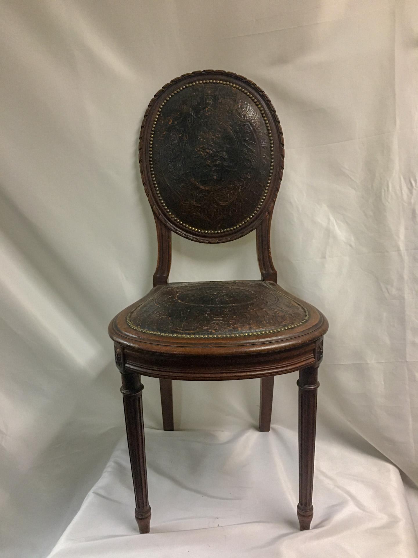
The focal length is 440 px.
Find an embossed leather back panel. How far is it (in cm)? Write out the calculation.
Position in the image: (212, 155)
Endpoints: (208, 72), (213, 241)
Span in the image = sqrt((213 - 208)^2 + (241 - 72)^2) = 169 px
Physical span ≈ 38.7 cm
Depth = focal length * physical span / span in the image = 440 * 38.7 / 169 = 100.8 cm
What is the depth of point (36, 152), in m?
1.071
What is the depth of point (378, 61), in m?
1.009
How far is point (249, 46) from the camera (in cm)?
104.2
